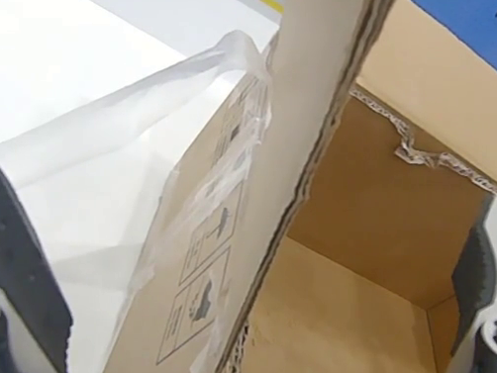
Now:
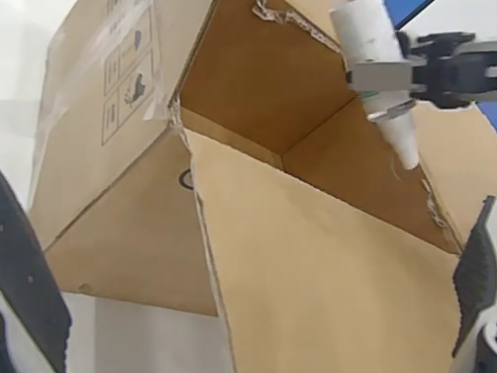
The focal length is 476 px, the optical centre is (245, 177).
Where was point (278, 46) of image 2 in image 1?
[430, 189]
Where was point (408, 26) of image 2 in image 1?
out of view
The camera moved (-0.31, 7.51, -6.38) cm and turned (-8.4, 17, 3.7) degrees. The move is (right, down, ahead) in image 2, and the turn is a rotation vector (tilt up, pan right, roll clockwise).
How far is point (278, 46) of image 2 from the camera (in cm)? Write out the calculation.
Match in image 1: (430, 189)
Lens distortion: small
Without the rotation = (430, 189) rotated by (8.4, -17, -3.7) degrees = (279, 113)
Shift in y = 113 - 46 = 67 px
Pixels from centre = 113 - 177 = -64 px
Depth = (focal length * move down - pixels from centre * move ahead) / shift = (476 * 7.51 - (-64) * (-6.38)) / 67 = (3574.76 - 408.32) / 67 = 3166.44 / 67 = 47.3 cm
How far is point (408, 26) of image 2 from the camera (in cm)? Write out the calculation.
Match in image 1: out of view, so can't triangulate
Depth: about 342.4 cm
